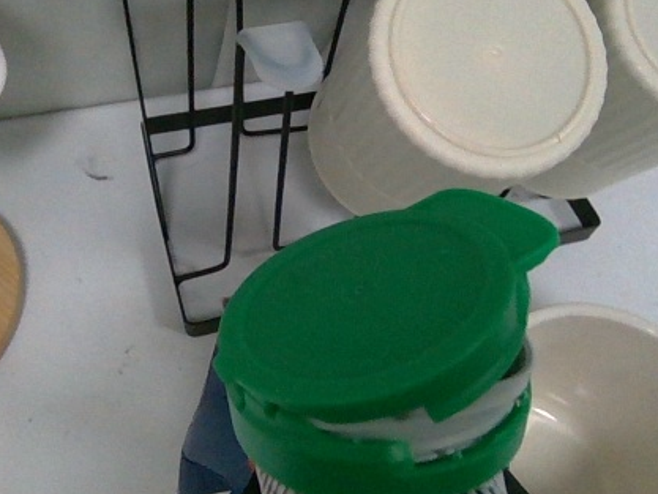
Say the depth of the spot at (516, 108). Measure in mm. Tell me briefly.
Relative to the camera, the spot at (516, 108) sits at a depth of 181 mm.

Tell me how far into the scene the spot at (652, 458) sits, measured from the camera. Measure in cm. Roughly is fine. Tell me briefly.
The z-distance from the camera to the spot at (652, 458) is 24 cm.

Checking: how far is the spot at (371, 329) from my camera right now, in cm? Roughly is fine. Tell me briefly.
Along the camera's viewing axis, the spot at (371, 329) is 6 cm out.

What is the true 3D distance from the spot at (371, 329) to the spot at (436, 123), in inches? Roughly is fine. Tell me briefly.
As the crow flies, the spot at (371, 329) to the spot at (436, 123) is 5 in.

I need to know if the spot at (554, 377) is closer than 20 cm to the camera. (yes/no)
no

